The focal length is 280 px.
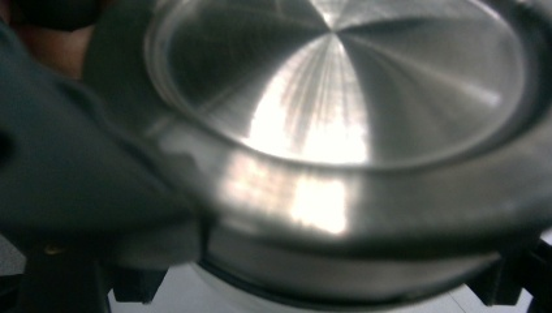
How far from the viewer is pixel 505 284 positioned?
0.072 m

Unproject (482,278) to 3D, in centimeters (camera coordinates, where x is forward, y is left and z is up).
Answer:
(7.6, -5.6, -3.3)

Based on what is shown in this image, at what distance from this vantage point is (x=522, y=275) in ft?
0.225

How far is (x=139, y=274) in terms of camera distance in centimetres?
7.0

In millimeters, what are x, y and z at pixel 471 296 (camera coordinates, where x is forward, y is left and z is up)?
(165, -115, -82)

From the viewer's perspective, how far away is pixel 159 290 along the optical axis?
0.600 ft

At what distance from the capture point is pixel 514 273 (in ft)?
0.230

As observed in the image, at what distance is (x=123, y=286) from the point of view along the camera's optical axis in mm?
70

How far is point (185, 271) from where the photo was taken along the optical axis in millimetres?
189

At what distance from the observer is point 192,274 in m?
0.188

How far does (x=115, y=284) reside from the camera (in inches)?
2.70

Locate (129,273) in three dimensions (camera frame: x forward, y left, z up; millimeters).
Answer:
(68, 35, -28)
